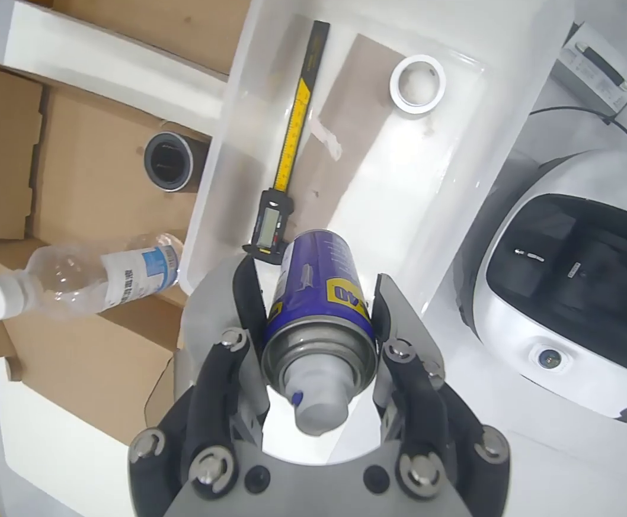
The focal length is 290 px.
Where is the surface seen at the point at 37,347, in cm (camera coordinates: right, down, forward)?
(-40.9, 13.0, 39.2)

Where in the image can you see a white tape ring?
(418, 83)

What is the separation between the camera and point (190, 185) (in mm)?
260

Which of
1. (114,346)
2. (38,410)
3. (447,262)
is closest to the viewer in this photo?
(447,262)

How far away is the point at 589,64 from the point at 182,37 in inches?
39.93

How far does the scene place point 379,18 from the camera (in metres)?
0.27

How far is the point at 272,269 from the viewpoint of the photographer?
1.073 feet

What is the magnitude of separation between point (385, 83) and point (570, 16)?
0.14 meters

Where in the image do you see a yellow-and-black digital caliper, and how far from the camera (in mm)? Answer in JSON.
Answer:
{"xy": [298, 126], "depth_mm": 286}

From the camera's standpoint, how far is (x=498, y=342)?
2.266ft

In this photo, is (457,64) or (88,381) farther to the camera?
(88,381)

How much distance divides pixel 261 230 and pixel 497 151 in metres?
0.22

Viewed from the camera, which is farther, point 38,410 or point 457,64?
point 38,410

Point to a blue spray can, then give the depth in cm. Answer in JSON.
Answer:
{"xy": [322, 286], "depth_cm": 11.9}

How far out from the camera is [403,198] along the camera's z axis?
11.34 inches

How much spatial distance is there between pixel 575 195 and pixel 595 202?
0.155 feet

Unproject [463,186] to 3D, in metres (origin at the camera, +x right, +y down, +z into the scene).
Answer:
(0.146, -0.070, 0.276)

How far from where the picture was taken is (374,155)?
11.27 inches

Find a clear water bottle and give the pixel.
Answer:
[92, 279]

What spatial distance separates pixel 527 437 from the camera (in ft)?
3.20

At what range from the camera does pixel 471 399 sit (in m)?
1.00

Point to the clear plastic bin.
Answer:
(258, 100)
